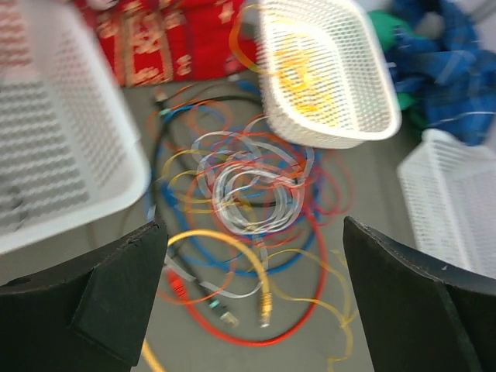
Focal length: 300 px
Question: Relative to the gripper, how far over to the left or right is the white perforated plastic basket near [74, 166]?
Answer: left by 21.6 centimeters

